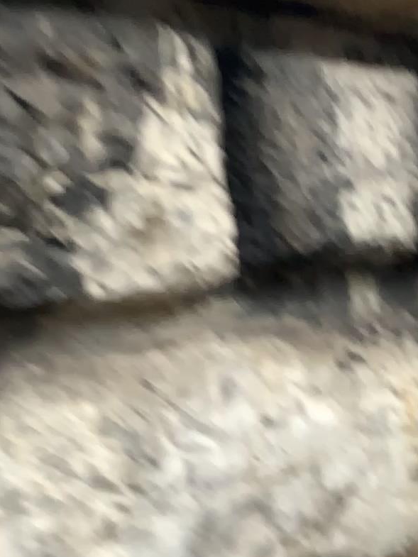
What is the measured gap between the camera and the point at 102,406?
4.29 feet

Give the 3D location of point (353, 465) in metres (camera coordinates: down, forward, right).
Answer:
(0.27, 1.69, 0.21)

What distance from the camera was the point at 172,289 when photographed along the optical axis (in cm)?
147

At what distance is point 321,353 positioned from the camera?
1.67 metres

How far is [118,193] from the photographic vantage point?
1346 mm

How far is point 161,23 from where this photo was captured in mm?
1446

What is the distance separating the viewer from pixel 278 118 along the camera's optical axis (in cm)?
161

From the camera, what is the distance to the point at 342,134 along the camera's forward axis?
1739 millimetres

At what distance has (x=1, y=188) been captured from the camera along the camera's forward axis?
3.99 ft

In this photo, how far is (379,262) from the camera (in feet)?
6.25
